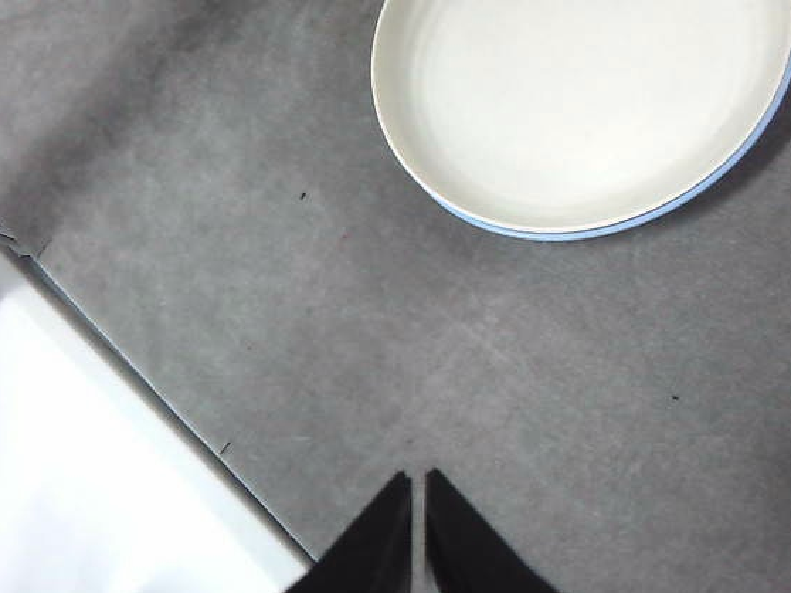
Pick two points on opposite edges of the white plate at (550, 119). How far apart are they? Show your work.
Actual size ≈ 18.7 cm
Opposite edges: (380, 119), (769, 119)
Size in the image = 769 - 380 = 389 px
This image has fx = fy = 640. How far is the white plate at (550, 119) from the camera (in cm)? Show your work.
Distance = focal length × actual size / size in the image = 640 × 18.7 / 389 = 30.8 cm
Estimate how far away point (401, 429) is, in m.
0.336
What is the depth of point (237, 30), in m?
0.441
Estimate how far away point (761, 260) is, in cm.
29.1
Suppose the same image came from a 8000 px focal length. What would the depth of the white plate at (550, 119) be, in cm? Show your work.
Distance = focal length × actual size / size in the image = 8000 × 18.7 / 389 = 384.6 cm
